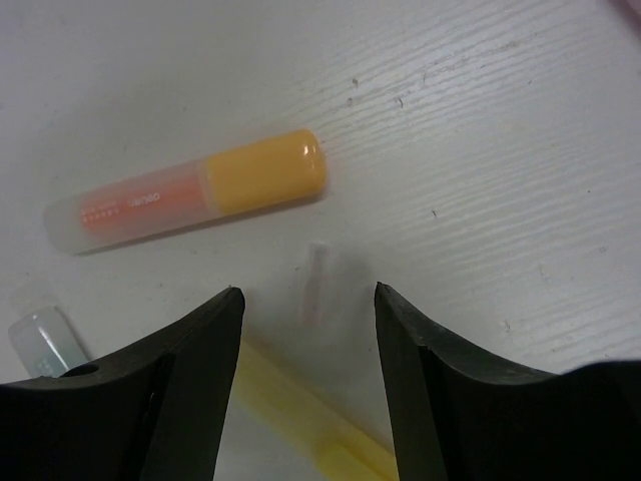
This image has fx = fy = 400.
At what distance from the camera does pixel x=33, y=83 appear (cm)? Reply in plain English.

The picture puts pixel x=33, y=83 at a depth of 16.5 cm.

I want to know how far pixel x=339, y=457 is from the camera. Answer in cm. Reply in plain English.

Along the camera's viewing axis, pixel x=339, y=457 is 15.4 cm out.

Farther one, pixel x=70, y=248 or pixel x=598, y=214? Reply in plain English.

Comparing pixel x=70, y=248 with pixel x=598, y=214, the object at greater depth is pixel x=70, y=248.

Need depth of pixel x=414, y=413 from the camera. Answer in cm. Reply in plain English.

The camera sees pixel x=414, y=413 at a depth of 8.5 cm.

Tell me the distance from the camera to pixel x=306, y=368. Answer in cm. Reply in plain English.

Pixel x=306, y=368 has a depth from the camera of 16.5 cm.

From where this photo was taken, how far away is pixel x=300, y=279 (cm)? Reply in plain English.

Measured from the camera, pixel x=300, y=279 is 16.1 cm away.

